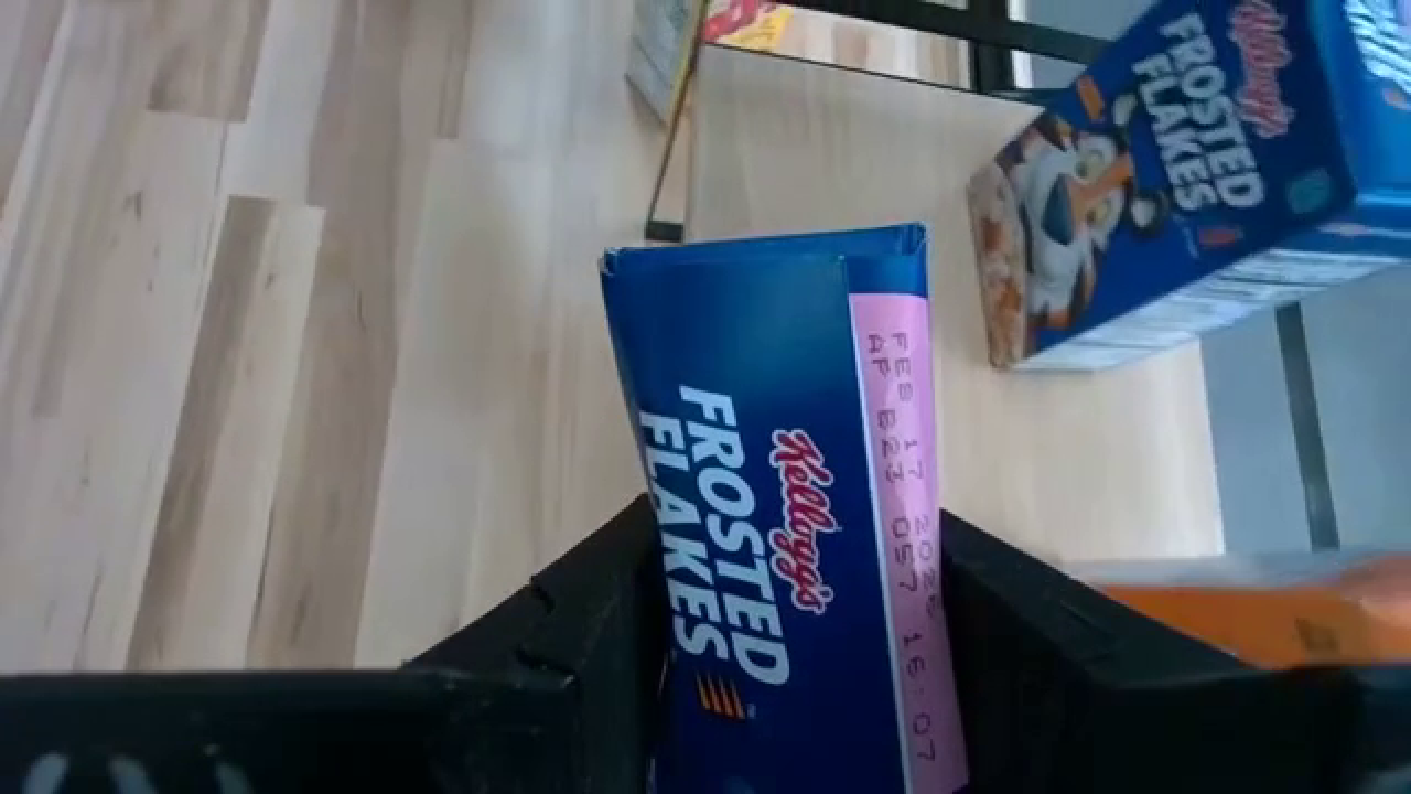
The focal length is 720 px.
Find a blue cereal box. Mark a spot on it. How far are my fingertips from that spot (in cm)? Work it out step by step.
Where the fingertips would meet: at (788, 521), depth: about 10.9 cm
Blue cereal box: at (772, 329), depth: about 7.5 cm
Forward = object depth - fingertip depth = 7.5 - 10.9 = -3.4 cm
Right of the fingertips: about -0.5 cm
Down from the fingertips: about -2.6 cm
Straight-line distance = sqrt(forward^2 + right^2 + down^2) = sqrt((-3.4)^2 + (-0.5)^2 + (-2.6)^2) = 4.3 cm
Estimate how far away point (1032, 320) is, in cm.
22.3
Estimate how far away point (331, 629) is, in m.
0.314
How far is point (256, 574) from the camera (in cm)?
31.2
